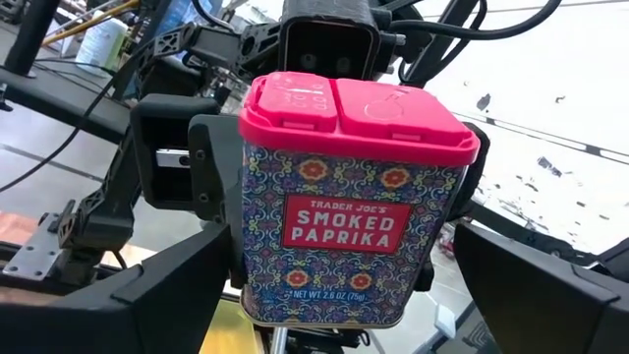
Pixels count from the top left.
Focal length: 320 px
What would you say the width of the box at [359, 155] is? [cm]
5.5

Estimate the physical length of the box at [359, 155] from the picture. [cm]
8.2

